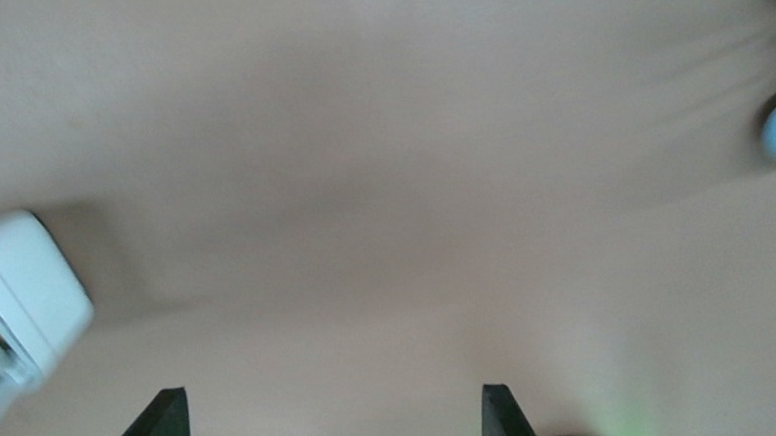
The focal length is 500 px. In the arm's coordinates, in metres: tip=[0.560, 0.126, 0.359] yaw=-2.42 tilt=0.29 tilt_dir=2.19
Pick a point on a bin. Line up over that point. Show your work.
Bin: pixel (12, 301)
Going straight down, the gripper lands at: (364, 129)
Offset right in the picture ≈ -0.332 m
Offset up in the picture ≈ -0.137 m
Picture right, in the arm's axes = (cos(yaw), sin(yaw)) = (cos(-2.42), sin(-2.42)) = (-0.751, -0.661)
Picture up, in the arm's axes = (-sin(yaw), cos(yaw)) = (0.661, -0.751)
Move = offset right × picture right + offset up × picture up = -0.332 × (-0.751, -0.661) + (-0.137) × (0.661, -0.751) = (0.159, 0.322) m
Target = tip + move = (0.560, 0.126) + (0.159, 0.322) = (0.719, 0.448) m
Length of the move = √(0.159² + 0.322²) = 0.359 m
Already lined up (within 0.02 m)? 0.359 ≥ 0.02, so no
